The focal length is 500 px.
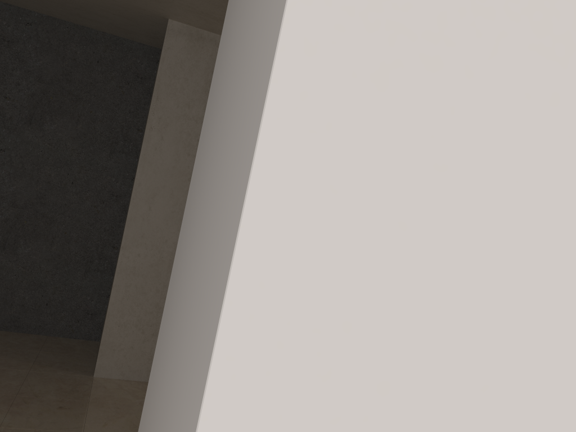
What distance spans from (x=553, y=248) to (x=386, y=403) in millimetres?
341

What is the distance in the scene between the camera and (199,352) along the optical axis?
2.20 ft

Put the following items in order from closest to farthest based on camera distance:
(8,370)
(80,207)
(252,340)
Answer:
1. (252,340)
2. (8,370)
3. (80,207)

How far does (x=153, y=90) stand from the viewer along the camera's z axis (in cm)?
341

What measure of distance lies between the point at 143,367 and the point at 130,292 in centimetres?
54

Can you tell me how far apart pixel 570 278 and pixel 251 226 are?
1.66 feet

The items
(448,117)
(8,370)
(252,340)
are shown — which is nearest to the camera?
(252,340)

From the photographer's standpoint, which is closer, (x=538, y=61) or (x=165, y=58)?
(x=538, y=61)

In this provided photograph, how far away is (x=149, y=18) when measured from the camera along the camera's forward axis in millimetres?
3477

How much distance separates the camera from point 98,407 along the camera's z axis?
9.72ft

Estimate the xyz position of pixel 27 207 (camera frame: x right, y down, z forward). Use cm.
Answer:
(-205, -6, 394)

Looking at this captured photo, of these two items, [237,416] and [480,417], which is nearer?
[237,416]

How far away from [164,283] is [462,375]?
302cm

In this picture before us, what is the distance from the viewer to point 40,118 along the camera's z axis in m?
3.93

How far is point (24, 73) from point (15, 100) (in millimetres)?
226

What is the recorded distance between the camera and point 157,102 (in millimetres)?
3420

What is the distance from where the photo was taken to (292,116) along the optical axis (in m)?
0.61

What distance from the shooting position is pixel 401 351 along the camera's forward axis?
679mm

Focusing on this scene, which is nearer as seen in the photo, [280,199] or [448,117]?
[280,199]

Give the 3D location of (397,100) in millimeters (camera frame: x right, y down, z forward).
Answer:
(144, -151, 655)

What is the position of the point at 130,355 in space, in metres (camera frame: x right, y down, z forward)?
(-1.10, 0.97, 3.47)

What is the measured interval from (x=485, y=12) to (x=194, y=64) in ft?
9.98

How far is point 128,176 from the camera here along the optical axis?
13.6 feet
